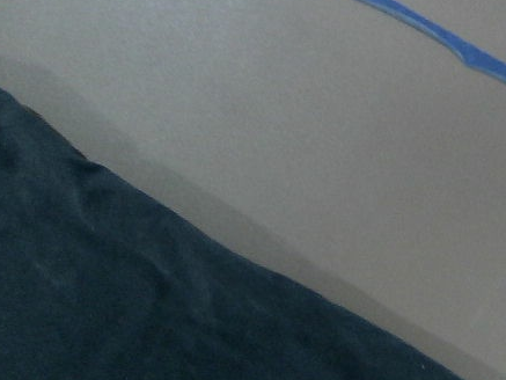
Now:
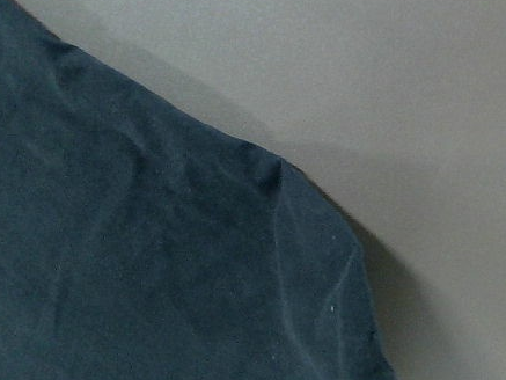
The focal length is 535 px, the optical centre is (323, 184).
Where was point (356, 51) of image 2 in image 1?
[392, 190]
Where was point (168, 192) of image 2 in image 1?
[189, 322]
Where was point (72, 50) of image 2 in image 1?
[99, 170]
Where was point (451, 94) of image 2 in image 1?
[484, 237]
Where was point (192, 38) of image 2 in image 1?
[227, 166]
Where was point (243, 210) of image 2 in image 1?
[270, 344]
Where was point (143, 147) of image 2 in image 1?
[166, 273]
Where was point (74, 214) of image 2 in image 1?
[81, 342]
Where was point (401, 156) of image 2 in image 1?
[435, 296]
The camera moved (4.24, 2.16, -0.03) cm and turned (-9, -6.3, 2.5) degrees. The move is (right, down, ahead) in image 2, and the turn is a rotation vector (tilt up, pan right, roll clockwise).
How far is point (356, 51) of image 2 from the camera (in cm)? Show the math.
Match in image 1: (392, 190)
Lens distortion: small
With the camera's turn undone = (392, 190) rotated by (9, 6.3, -2.5) degrees = (452, 100)
Shift in x = 452 − 356 = 96 px
Pixels from centre = 452 − 323 = 129 px
Depth = (focal length × move right − pixels from centre × move ahead) ÷ shift = (535 × 4.24 − 129 × (-0.03)) ÷ 96 = (2268.4 − (-3.87)) ÷ 96 = 2272.27 ÷ 96 = 23.7 cm
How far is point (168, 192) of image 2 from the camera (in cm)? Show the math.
Match in image 1: (189, 322)
Lens distortion: small
With the camera's turn undone = (189, 322) rotated by (9, 6.3, -2.5) degrees = (257, 237)
Shift in x = 257 − 168 = 89 px
Pixels from centre = 257 − 323 = -66 px
Depth = (focal length × move right − pixels from centre × move ahead) ÷ shift = (535 × 4.24 − (-66) × (-0.03)) ÷ 89 = (2268.4 − 1.98) ÷ 89 = 2266.42 ÷ 89 = 25.5 cm
